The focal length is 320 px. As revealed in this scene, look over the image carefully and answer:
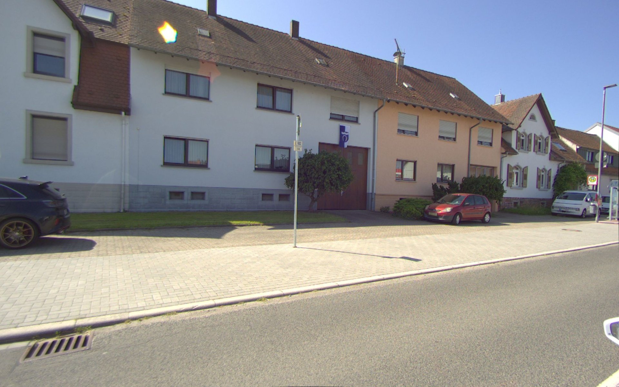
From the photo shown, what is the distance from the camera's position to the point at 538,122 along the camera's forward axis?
2736 cm

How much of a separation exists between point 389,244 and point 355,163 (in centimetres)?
1098

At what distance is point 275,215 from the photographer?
1354 cm

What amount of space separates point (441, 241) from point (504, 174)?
64.4 ft

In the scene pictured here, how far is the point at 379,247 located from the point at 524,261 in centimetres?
331

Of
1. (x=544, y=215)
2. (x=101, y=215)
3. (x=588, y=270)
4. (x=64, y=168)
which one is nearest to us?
(x=588, y=270)

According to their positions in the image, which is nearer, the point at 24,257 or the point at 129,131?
the point at 24,257

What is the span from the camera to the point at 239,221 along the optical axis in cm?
1154

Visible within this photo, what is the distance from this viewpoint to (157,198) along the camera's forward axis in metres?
14.0

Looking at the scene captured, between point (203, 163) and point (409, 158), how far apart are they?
1299 cm

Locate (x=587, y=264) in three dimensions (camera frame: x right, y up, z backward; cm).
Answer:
(620, -149, -713)

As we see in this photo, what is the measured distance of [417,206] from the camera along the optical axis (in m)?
16.4

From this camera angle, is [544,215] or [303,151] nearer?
[303,151]

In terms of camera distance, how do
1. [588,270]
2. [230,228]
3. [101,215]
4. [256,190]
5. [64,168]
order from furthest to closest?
1. [256,190]
2. [64,168]
3. [101,215]
4. [230,228]
5. [588,270]

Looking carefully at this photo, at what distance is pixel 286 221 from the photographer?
40.9 ft

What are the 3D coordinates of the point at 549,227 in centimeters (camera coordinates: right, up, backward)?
(1115, -141, -1490)

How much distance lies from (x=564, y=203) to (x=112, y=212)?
28945 millimetres

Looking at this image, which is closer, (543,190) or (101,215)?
(101,215)

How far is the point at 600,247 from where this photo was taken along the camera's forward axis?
32.5 ft

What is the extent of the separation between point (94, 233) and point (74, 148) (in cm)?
611

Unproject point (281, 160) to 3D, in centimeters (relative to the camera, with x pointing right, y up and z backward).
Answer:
(-164, 182, -1722)

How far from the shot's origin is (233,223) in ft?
37.0

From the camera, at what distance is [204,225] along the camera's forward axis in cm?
1054
